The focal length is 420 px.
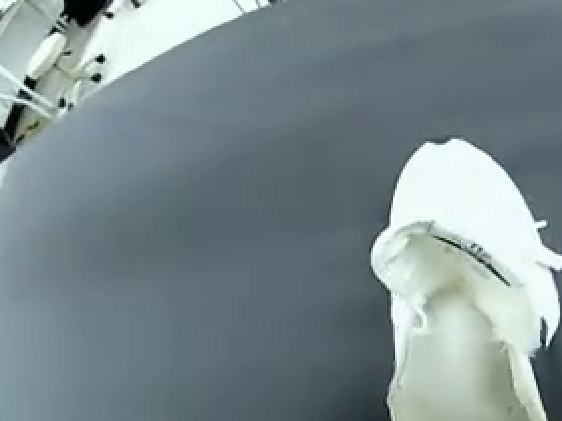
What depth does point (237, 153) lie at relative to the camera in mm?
423

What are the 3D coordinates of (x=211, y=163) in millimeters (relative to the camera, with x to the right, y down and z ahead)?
(-73, -50, 435)

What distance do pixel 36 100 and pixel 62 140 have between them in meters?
2.607

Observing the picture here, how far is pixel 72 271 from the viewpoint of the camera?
496mm

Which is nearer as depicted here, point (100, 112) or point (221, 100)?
point (221, 100)

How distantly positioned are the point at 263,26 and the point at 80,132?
1.123 ft

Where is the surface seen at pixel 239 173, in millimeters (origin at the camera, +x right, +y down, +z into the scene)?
(-41, -36, 410)

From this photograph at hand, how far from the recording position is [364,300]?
30.0 centimetres

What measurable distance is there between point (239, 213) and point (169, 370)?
0.160m

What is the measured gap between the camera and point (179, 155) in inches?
18.38

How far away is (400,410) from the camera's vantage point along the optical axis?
16.7 centimetres

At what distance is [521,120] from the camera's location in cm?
29.8

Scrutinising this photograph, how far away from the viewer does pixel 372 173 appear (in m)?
0.340

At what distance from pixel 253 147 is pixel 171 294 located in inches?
6.41

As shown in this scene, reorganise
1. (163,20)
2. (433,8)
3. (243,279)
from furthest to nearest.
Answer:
(163,20) > (433,8) > (243,279)

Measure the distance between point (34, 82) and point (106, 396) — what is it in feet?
11.522

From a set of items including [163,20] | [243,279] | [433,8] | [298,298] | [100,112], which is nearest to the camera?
[298,298]

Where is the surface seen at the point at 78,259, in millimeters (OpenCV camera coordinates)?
(-265, 52, 497)

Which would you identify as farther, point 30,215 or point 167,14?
point 167,14

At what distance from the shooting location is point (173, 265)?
406 millimetres

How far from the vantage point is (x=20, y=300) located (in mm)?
551

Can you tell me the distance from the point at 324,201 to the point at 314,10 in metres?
0.265
